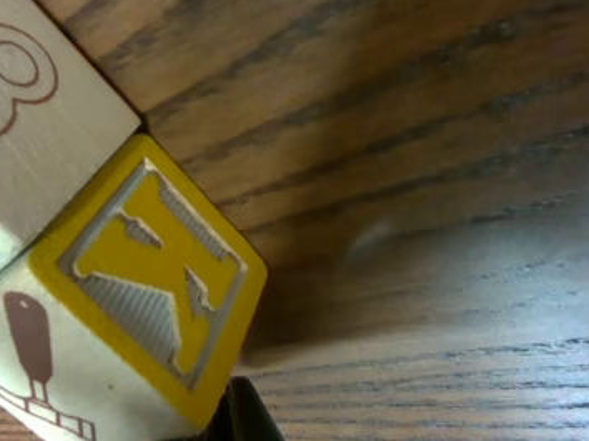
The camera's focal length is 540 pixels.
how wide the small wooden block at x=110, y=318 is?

About 4.0 cm.

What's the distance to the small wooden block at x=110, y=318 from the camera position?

About 6.4 cm.

